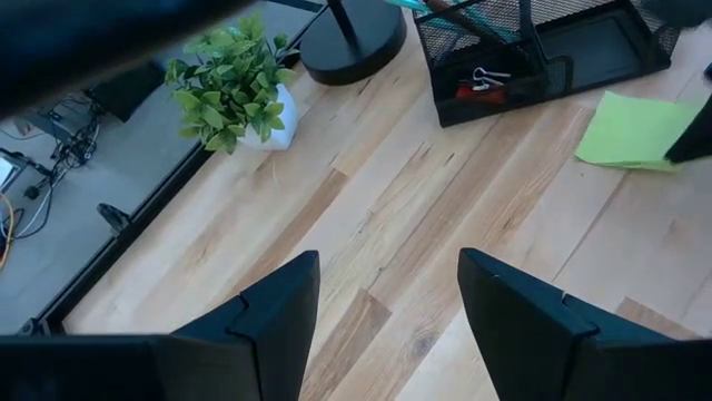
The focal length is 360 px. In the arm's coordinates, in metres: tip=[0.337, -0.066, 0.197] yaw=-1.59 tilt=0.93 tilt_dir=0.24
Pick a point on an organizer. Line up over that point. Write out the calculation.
Organizer: at (572, 46)
Spot straight below the gripper: (462, 359)
Offset right in the picture: about 0.156 m
Offset up in the picture: about 0.291 m
Picture right, in the arm's axes = (cos(yaw), sin(yaw)) = (cos(-1.59), sin(-1.59)) = (-0.019, -1.000)
Picture up, in the arm's axes = (-sin(yaw), cos(yaw)) = (1.000, -0.019)
Move = offset right * picture right + offset up * picture up = 0.156 * (-0.019, -1.000) + 0.291 * (1.000, -0.019) = (0.288, -0.162) m
New position = tip + move = (0.337, -0.066) + (0.288, -0.162) = (0.625, -0.228) m
Length of the move = sqrt(0.288^2 + (-0.162)^2) = 0.330 m
Already lined up (within 0.02 m)? 0.330 >= 0.02, so no
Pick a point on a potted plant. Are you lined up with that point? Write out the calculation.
Potted plant: at (230, 94)
Spot straight below the gripper: (462, 359)
Offset right in the picture: about -0.196 m
Offset up in the picture: about 0.262 m
Picture right, in the arm's axes = (cos(yaw), sin(yaw)) = (cos(-1.59), sin(-1.59)) = (-0.019, -1.000)
Picture up, in the arm's axes = (-sin(yaw), cos(yaw)) = (1.000, -0.019)
Move = offset right * picture right + offset up * picture up = -0.196 * (-0.019, -1.000) + 0.262 * (1.000, -0.019) = (0.266, 0.191) m
New position = tip + move = (0.337, -0.066) + (0.266, 0.191) = (0.603, 0.125) m
Length of the move = sqrt(0.266^2 + 0.191^2) = 0.327 m
Lined up (within 0.02 m)? 0.327 >= 0.02, so no
